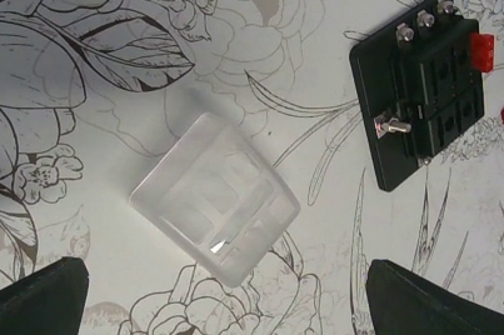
Tell me the distance between the camera and the red fuse seen at [483, 44]. Give it in centimeters. Just the number. Answer: 23.7
L/R offset to the red fuse seen at [483, 44] from the tips, in centimeters? Just the number. Positive means right. Answer: +13.0
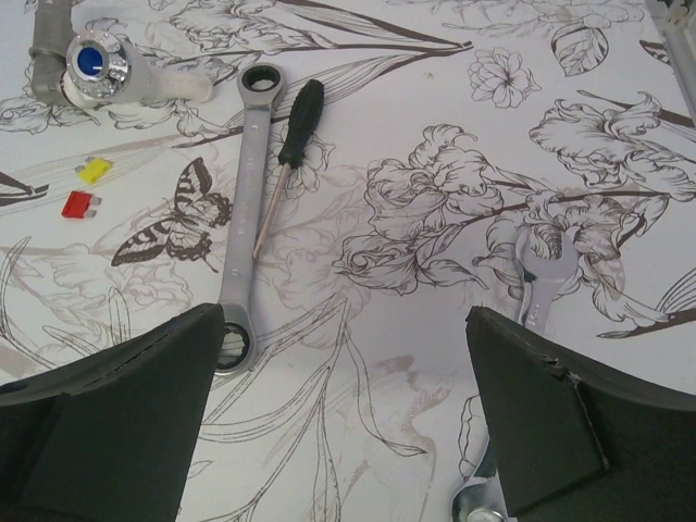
Tell me the distance between the camera and the silver ratchet wrench seen at [262, 82]. Give it in centimeters. Just the number. Answer: 32.4
L/R offset to the silver ratchet wrench seen at [262, 82] from the tips, in centimeters? Just the number. Count right as positive. Answer: -6.2
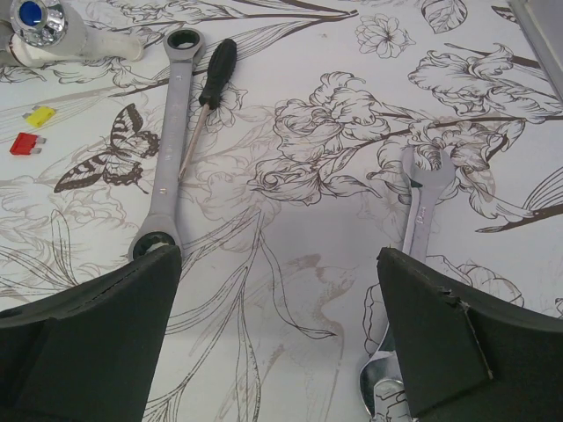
Tell me the distance between the camera and the small red fuse. Give it in centimeters. Just the number. Answer: 25.9
L/R offset to the combination wrench seen at [382, 390] from the tips, in centimeters? Just the number. Count right as positive. Answer: +5.8
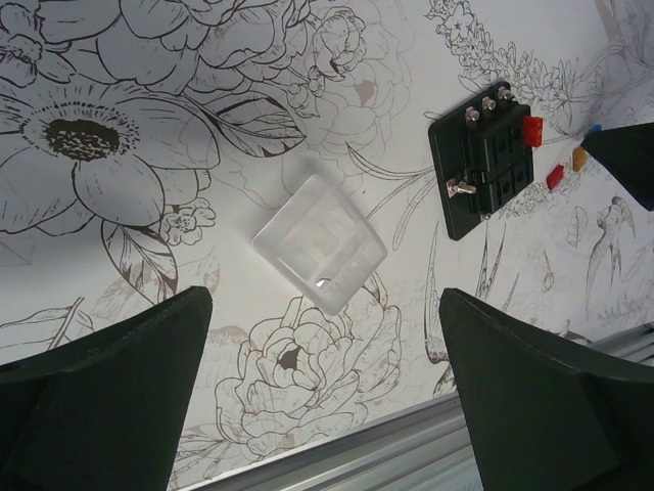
Tell me the distance between the camera and the red fuse seen at [532, 125]. Give it in centimeters. Just the number. Answer: 24.4
L/R offset to the red fuse seen at [532, 125] from the tips, in centimeters? Just the number. Use signs: + is right. Answer: +13.3
